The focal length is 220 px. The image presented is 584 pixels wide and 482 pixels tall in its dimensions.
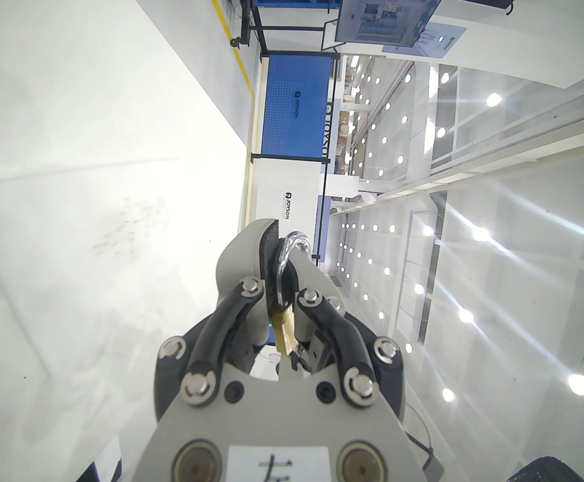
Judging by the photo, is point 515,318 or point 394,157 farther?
point 394,157

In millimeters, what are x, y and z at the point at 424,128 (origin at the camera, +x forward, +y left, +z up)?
(6631, -4407, 3540)

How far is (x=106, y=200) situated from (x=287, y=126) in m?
3.46

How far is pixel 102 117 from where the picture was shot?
0.745 feet

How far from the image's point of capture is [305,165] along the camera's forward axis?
3293mm

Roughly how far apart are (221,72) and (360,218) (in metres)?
9.59

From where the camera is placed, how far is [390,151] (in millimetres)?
8373

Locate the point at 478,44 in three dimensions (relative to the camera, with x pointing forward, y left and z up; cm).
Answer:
(241.6, -244.4, 247.6)

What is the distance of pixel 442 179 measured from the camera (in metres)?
6.41

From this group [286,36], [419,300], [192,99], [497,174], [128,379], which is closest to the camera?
[128,379]

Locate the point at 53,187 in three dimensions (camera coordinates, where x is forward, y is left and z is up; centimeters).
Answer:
(18.8, 21.4, 5.0)

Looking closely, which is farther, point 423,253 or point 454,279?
point 423,253

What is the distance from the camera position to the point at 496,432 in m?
4.75

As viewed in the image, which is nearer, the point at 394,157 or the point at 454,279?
the point at 454,279

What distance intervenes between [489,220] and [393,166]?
12.667 ft

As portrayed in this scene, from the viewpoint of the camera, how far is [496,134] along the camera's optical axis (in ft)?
15.16

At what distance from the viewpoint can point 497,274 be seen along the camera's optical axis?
5224mm

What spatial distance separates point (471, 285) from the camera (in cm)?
585.4

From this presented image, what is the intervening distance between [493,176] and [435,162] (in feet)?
5.69

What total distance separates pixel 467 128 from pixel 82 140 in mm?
7619

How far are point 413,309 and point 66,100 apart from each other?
9.23m

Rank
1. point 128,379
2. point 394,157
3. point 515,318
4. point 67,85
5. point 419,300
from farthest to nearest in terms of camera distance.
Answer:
point 394,157 → point 419,300 → point 515,318 → point 128,379 → point 67,85

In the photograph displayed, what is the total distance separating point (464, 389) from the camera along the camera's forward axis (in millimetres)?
5796
